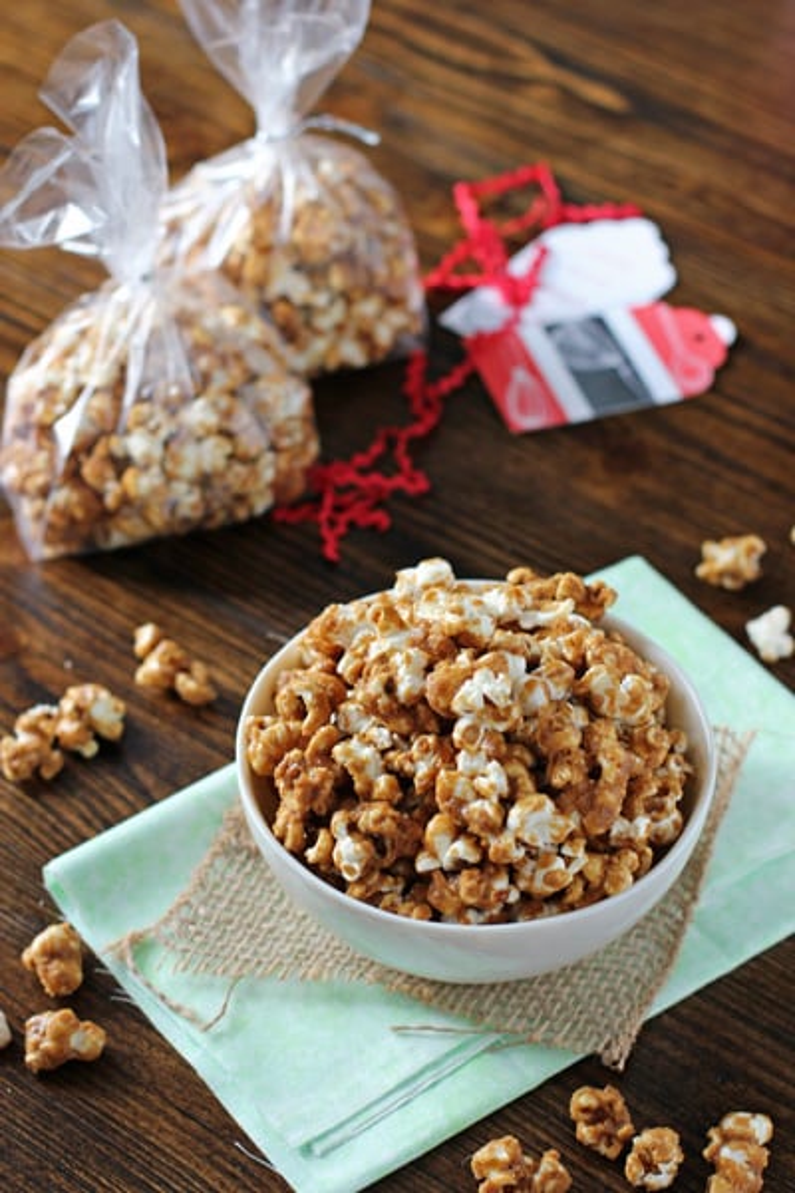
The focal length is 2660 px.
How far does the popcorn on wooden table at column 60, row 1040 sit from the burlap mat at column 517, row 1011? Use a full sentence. The burlap mat at column 517, row 1011 and the popcorn on wooden table at column 60, row 1040 sit about 13.2 centimetres from each other.
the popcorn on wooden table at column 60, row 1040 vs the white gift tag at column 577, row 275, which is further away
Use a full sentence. Of the popcorn on wooden table at column 60, row 1040 and the white gift tag at column 577, row 275, the camera is farther from the white gift tag.
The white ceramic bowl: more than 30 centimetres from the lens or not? yes
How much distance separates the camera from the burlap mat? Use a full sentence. The range from the camera to the burlap mat is 77.5 centimetres.
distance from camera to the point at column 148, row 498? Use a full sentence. Measured from the camera, the point at column 148, row 498 is 91.6 centimetres away.
